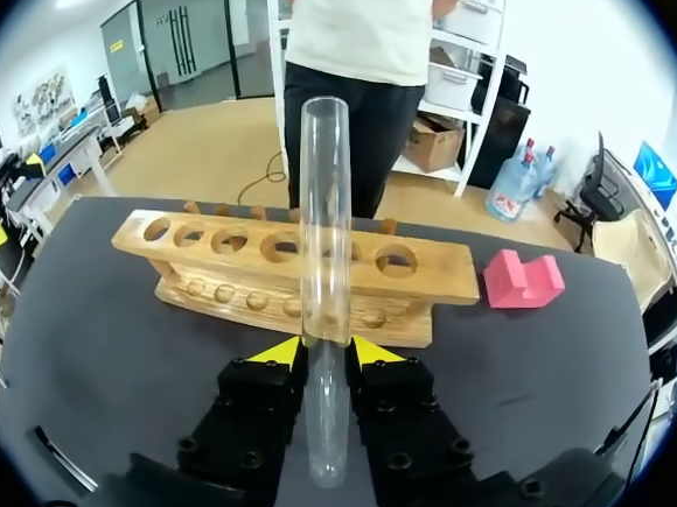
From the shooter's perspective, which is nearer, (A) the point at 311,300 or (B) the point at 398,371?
(B) the point at 398,371

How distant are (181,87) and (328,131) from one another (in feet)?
12.93

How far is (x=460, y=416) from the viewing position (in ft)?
0.45

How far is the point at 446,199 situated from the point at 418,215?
0.27 meters

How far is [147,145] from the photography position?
196.1 centimetres

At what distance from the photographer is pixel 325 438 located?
8.5cm

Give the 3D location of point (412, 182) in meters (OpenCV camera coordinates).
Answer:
(0.476, -0.455, 1.489)

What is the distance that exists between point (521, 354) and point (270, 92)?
333.4cm

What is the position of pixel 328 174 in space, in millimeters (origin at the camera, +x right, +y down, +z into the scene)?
(-4, -35, 104)

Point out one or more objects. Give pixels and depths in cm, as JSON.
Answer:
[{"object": "wooden rack", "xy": [291, 276], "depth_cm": 11.3}, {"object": "pink block", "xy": [523, 279], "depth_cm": 17.1}]

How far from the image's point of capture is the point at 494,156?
1296 millimetres

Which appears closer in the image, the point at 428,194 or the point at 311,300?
the point at 311,300

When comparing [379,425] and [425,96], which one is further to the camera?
[425,96]

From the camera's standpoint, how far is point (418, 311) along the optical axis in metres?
0.17

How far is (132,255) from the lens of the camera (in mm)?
214

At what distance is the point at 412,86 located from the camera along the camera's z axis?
1.594 ft

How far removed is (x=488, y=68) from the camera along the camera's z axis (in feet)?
3.15

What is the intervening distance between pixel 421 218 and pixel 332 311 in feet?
4.29
